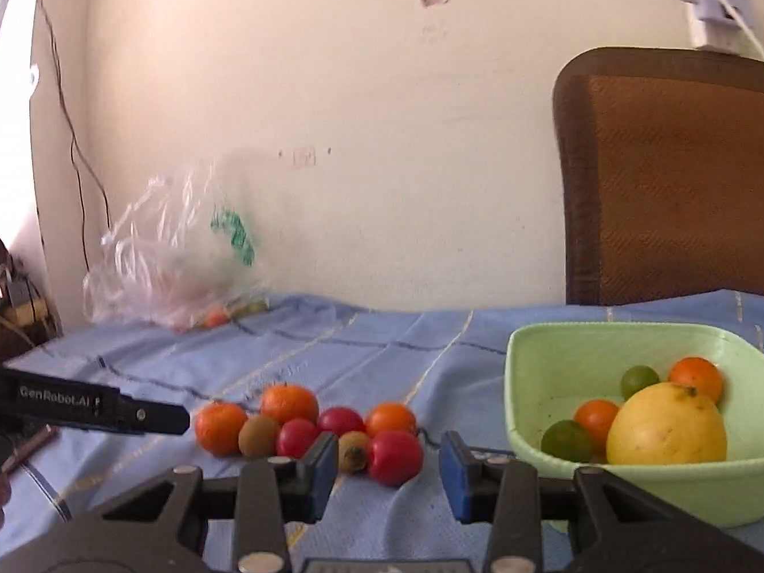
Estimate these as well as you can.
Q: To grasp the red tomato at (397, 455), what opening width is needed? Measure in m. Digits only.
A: 0.029
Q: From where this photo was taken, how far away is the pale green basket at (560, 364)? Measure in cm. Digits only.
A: 29.3
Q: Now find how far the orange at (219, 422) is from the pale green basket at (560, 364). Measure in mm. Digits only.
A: 241
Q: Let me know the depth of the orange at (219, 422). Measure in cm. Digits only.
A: 26.5
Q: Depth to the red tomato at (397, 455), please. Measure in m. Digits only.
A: 0.223
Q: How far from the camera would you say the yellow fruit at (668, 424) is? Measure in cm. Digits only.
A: 15.7
